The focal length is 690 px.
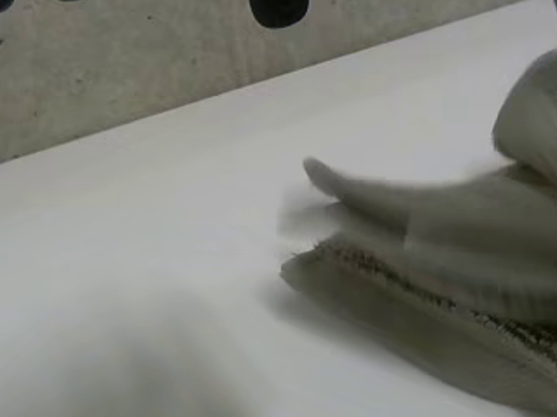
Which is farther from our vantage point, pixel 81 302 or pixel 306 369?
pixel 81 302

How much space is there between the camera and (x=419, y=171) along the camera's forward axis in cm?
44.6

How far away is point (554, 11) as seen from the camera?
0.720 metres

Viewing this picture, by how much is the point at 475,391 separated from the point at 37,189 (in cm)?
38.5

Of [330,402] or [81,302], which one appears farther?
[81,302]

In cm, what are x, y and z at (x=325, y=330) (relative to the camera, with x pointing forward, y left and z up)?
(32.2, -2.2, -5.7)

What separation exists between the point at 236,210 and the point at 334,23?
32.8cm

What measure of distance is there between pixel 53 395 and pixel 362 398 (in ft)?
0.467

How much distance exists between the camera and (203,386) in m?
0.305

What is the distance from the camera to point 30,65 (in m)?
0.587

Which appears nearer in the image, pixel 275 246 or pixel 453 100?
pixel 275 246

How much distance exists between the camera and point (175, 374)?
315mm

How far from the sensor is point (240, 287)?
366 millimetres

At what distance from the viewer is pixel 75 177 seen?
0.545 metres

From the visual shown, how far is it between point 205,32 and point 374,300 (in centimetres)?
39.3

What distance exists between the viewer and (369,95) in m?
0.590

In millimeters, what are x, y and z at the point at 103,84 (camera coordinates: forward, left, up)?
(617, 158, 113)

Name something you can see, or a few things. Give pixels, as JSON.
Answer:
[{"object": "towel", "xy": [501, 252]}]
